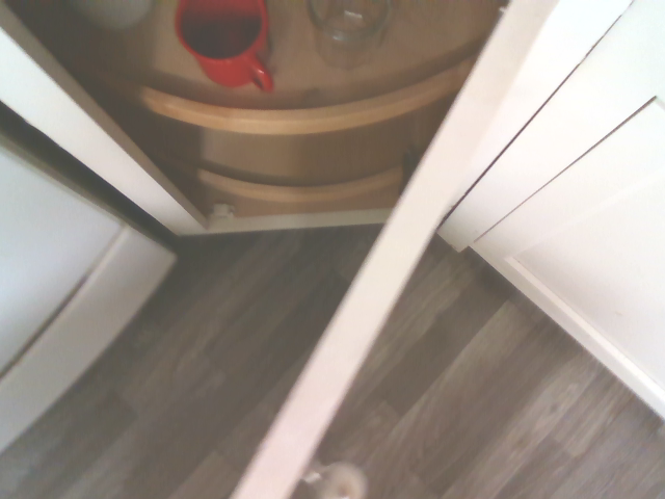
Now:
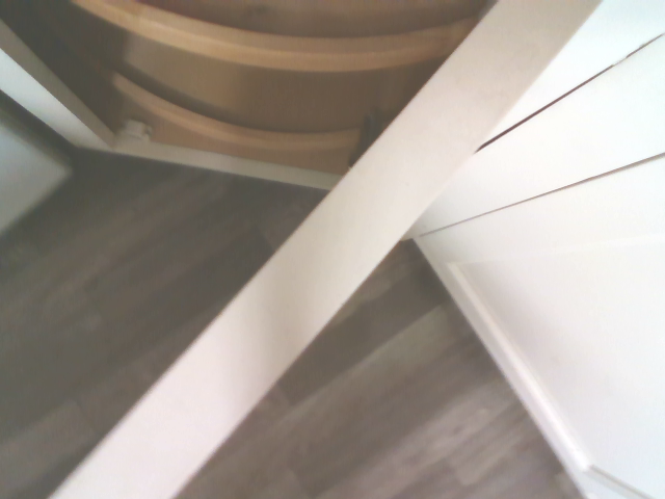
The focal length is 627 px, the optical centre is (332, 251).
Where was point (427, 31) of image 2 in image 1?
[441, 74]
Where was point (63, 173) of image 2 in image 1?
[172, 260]
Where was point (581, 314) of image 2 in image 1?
[624, 263]
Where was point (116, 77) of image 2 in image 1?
[201, 172]
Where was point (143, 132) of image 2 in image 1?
[228, 211]
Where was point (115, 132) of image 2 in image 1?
[207, 216]
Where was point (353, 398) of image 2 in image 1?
[453, 398]
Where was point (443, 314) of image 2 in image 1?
[513, 307]
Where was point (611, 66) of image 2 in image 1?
[578, 64]
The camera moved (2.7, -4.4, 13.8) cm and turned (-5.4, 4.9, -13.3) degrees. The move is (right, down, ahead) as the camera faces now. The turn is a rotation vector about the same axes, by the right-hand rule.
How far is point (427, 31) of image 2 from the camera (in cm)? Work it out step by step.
Match in image 1: (441, 74)
Lens distortion: small
Without the rotation = (441, 74) rotated by (5.4, -4.9, 13.3) degrees = (434, 36)
Shift in x = 434 − 427 = 7 px, too small to triangulate
Estimated depth ≈ 49.8 cm
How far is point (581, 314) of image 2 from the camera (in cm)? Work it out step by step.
Match in image 1: (624, 263)
Lens distortion: small
Without the rotation = (624, 263) rotated by (5.4, -4.9, 13.3) degrees = (558, 263)
Shift in y = 263 − 314 = -51 px
Pixels from centre = 263 − 251 = 12 px
Depth = (focal length × move down − pixels from centre × move ahead) / shift = (627 × (-4.4) − 12 × 13.8) / (-51) = (-2758.8 − 165.6) / (-51) = -2924.4 / (-51) = 57.3 cm
